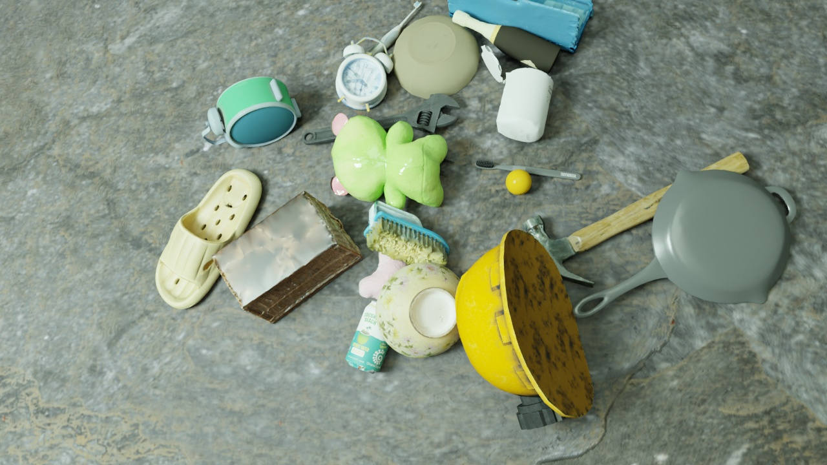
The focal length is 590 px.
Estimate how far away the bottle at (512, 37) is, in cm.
97.5
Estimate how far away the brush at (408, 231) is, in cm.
91.1
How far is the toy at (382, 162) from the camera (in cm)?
93.5
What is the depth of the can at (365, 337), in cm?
89.8
